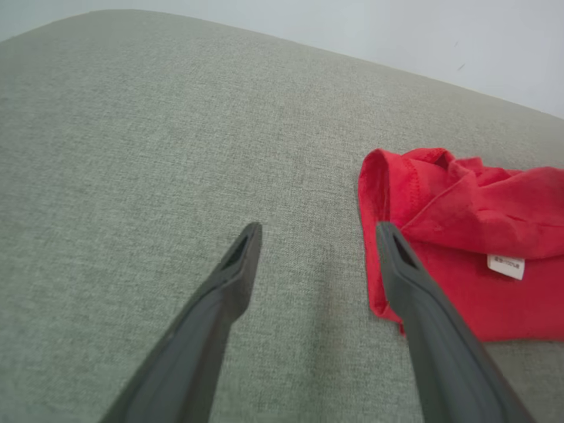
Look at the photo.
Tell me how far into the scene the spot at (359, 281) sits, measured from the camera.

14.3 centimetres

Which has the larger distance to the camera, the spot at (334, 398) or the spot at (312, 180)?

the spot at (312, 180)

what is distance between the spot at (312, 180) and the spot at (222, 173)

5.3 centimetres

